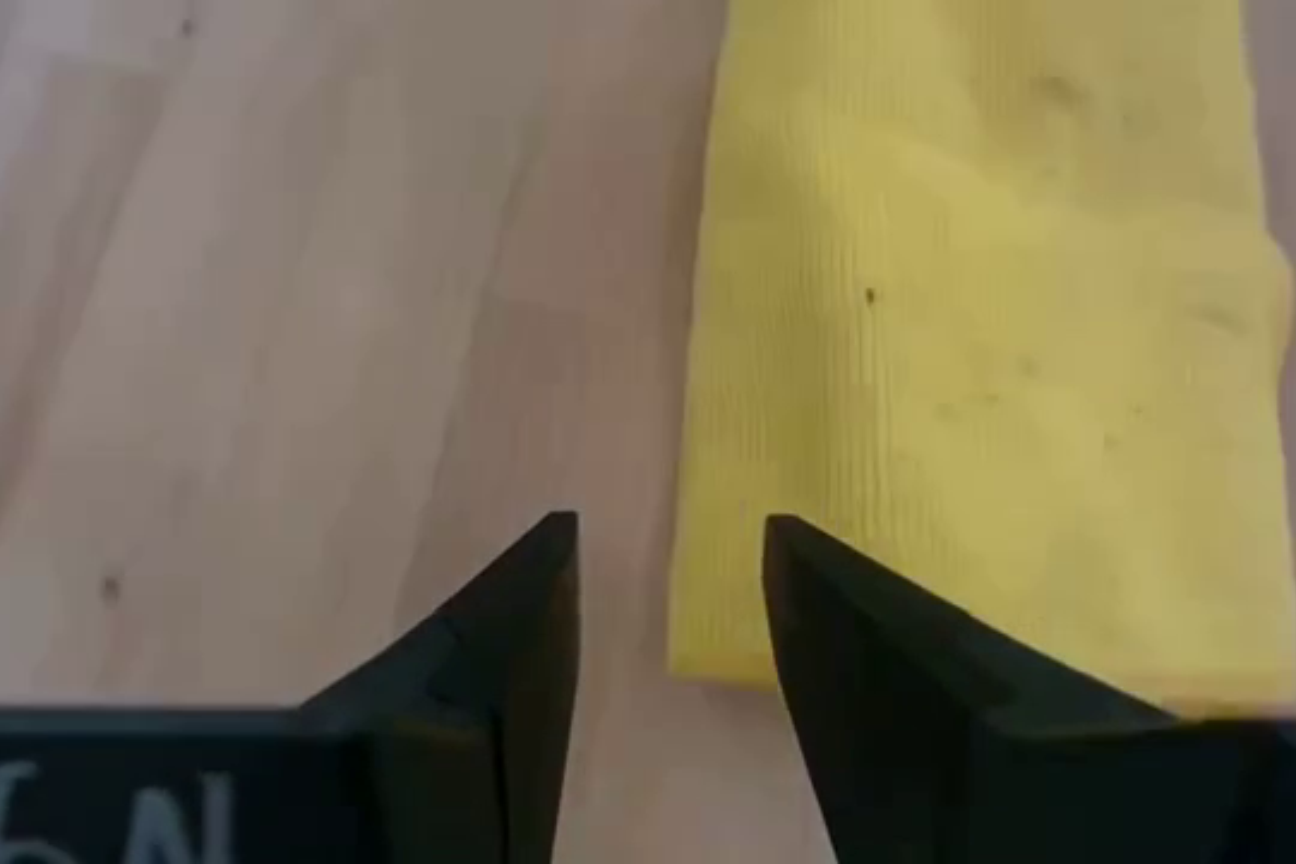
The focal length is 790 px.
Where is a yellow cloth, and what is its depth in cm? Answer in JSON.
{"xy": [994, 303], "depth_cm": 15.1}
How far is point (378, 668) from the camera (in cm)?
6.7
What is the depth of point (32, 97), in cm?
20.0
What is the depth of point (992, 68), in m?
0.164
